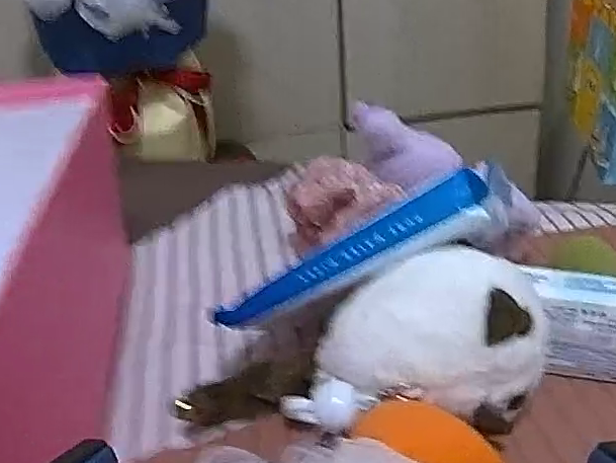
Q1. Should a centred tool travel away from or towards the right side of the frame to grab the white panda plush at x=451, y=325?
(A) towards
(B) away from
A1. A

Q2. Suppose a toy car drives from the white panda plush straight to the photo's left side. Does it have to cross the middle of the photo?
(A) no
(B) yes
A2. B

